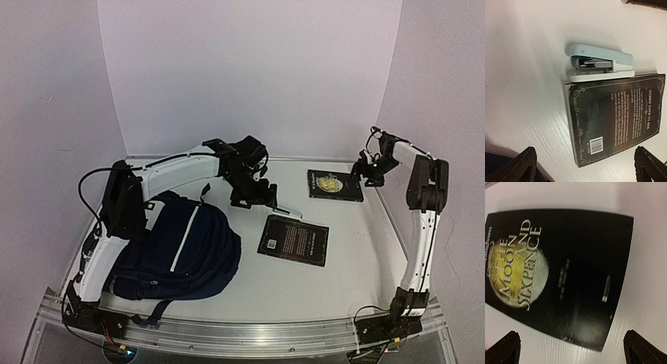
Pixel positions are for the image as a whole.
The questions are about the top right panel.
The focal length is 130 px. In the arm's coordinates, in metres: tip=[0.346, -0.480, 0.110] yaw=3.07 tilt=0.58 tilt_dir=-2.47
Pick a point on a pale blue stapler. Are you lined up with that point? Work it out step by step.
Pale blue stapler: at (600, 68)
Spot straight below the gripper: (558, 120)
Error right in the image ≈ 0.058 m
Error up in the image ≈ 0.074 m
Image right, in the arm's axes = (cos(yaw), sin(yaw)) = (cos(3.07), sin(3.07)) = (-0.997, 0.072)
Image up, in the arm's axes = (-sin(yaw), cos(yaw)) = (-0.072, -0.997)
Move = error right × image right + error up × image up = 0.058 × (-0.997, 0.072) + 0.074 × (-0.072, -0.997) = (-0.063, -0.070) m
Target = tip + move = (0.346, -0.480) + (-0.063, -0.070) = (0.283, -0.550) m
Distance to move = √((-0.063)² + (-0.070)²) = 0.094 m
Lined up (within 0.02 m)? 0.094 ≥ 0.02, so no
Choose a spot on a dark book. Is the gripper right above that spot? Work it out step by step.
Dark book: at (615, 117)
Spot straight below the gripper: (558, 120)
Error right in the image ≈ 0.090 m
Error up in the image ≈ -0.004 m
Image right, in the arm's axes = (cos(yaw), sin(yaw)) = (cos(3.07), sin(3.07)) = (-0.997, 0.072)
Image up, in the arm's axes = (-sin(yaw), cos(yaw)) = (-0.072, -0.997)
Move = error right × image right + error up × image up = 0.090 × (-0.997, 0.072) + (-0.004) × (-0.072, -0.997) = (-0.089, 0.010) m
Target = tip + move = (0.346, -0.480) + (-0.089, 0.010) = (0.257, -0.470) m
Distance to move = √((-0.089)² + 0.010²) = 0.090 m
Lined up (within 0.02 m)? 0.090 ≥ 0.02, so no
